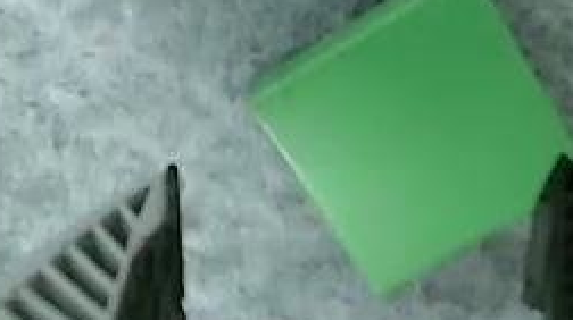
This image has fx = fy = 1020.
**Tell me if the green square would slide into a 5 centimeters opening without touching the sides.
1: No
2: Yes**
2

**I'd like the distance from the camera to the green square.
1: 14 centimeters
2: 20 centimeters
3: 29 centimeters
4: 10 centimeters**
1

